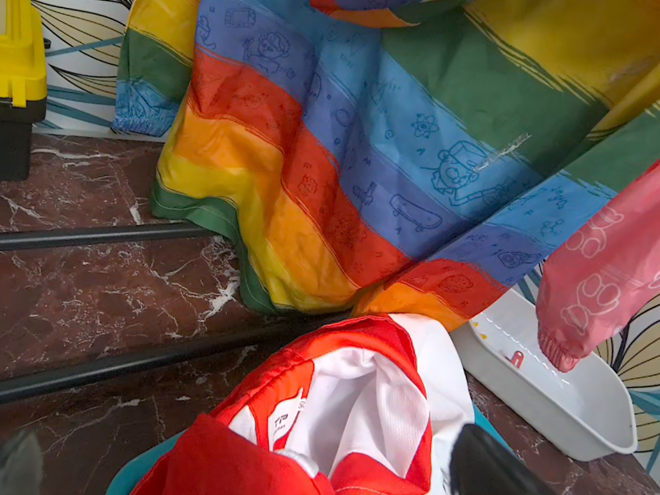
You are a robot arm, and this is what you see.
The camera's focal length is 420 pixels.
From the viewpoint of this photo, the point at (262, 34) is 386 mm away.
The point at (377, 418) lies at roughly 381 mm from the camera.
The camera is separated from the point at (559, 413) by 628 mm.
The z-distance from the camera to the point at (449, 108) is 321 mm.
The segment joining the point at (449, 108) and the point at (502, 23) has a length of 59 mm.
Relative to the camera, the point at (239, 408) sits at a depth of 262 mm.
